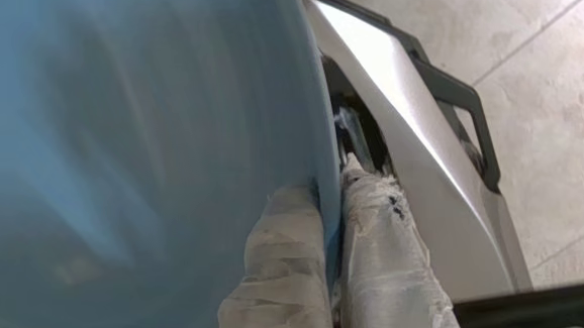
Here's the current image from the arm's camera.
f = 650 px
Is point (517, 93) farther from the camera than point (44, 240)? Yes
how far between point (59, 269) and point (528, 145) approx 95.4 cm
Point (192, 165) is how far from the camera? 17.3 cm or so.
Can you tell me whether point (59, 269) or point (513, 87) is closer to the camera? Point (59, 269) sits closer.
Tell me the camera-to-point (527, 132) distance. It's about 103.1 cm away.
